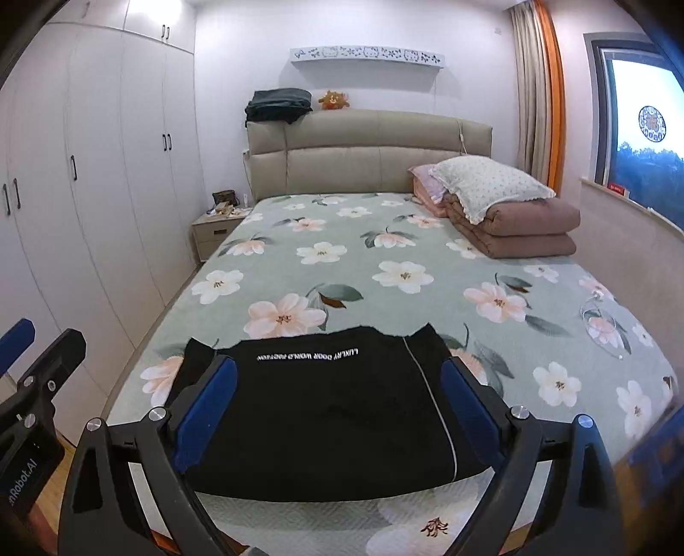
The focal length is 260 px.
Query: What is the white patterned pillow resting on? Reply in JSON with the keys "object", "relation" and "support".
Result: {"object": "white patterned pillow", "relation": "on", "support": "folded brown bedding"}
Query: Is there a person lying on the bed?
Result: No, nobody is lying on the bed.
Query: How far from the camera would you say the floral green bedsheet seen at (384,265) is, in centimeters?
Result: 88.2
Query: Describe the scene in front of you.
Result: You are facing a bed in a bedroom, with a black garment spread out at the near end of its pale floral cover. Folded brown bedding and pillows are stacked near the padded headboard, and a nightstand stands beside the bed. White wardrobes line the left wall, and there is a window with a curtain on the right.
Query: Looking at this photo, is the spot at pixel (401,310) or the spot at pixel (408,240) farther from where the picture was taken?
Result: spot at pixel (408,240)
